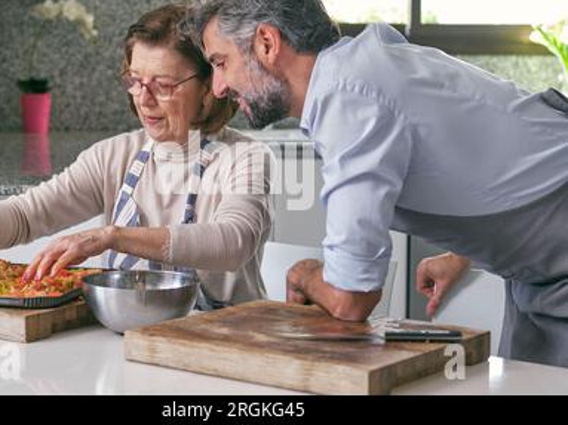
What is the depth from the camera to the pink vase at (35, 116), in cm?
468.0
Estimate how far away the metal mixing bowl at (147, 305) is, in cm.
264.5
